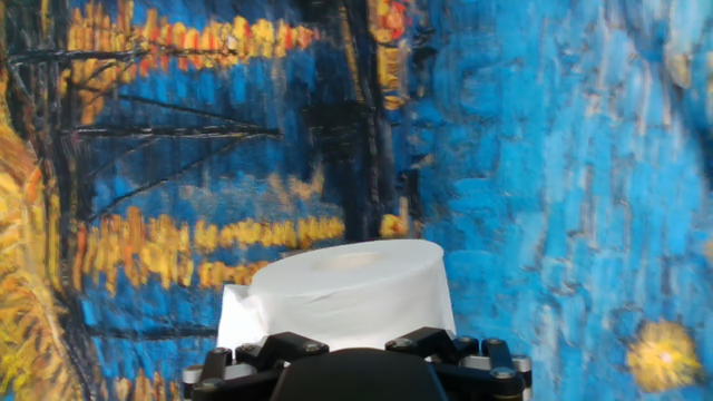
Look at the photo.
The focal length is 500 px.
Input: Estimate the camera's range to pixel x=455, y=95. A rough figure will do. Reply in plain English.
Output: It's 336 mm away.
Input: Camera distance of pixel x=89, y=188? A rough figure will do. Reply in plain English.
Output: About 361 mm.
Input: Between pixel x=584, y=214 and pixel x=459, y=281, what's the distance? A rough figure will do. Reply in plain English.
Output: I'd say 95 mm.
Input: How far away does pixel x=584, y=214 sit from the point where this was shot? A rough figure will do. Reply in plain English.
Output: 340 mm from the camera.
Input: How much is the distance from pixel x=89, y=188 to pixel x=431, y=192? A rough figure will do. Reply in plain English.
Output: Just about 243 mm.
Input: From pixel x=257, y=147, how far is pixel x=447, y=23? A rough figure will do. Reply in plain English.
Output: It comes to 151 mm.
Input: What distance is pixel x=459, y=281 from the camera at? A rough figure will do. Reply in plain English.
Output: It's roughly 353 mm from the lens.
